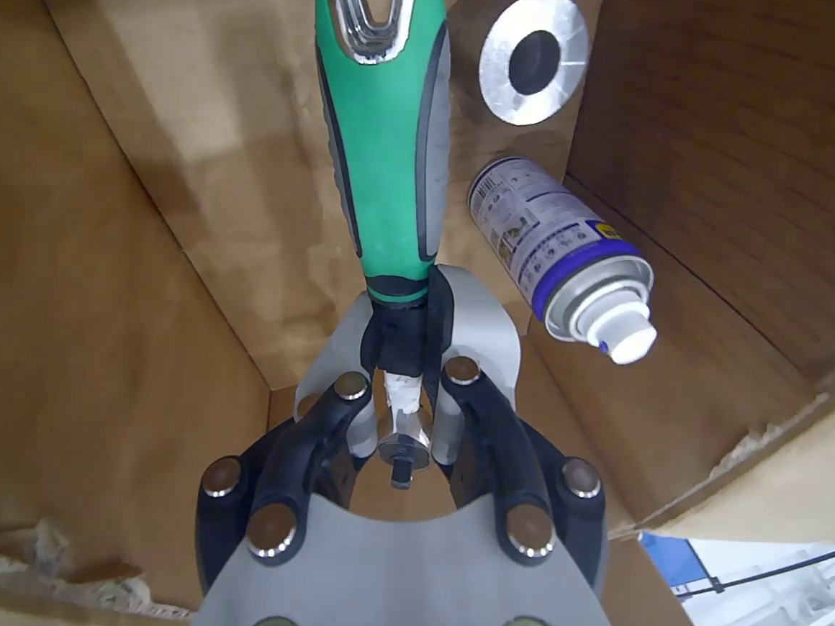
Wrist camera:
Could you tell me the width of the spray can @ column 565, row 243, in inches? Approximately 1.8 in.
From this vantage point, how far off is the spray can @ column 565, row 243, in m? About 0.132 m.
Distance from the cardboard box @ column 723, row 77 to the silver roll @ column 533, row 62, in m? I'd say 0.060 m.
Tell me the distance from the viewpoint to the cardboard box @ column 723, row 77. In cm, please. 10.1 cm.
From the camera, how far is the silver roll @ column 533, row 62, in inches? Close to 4.6 in.
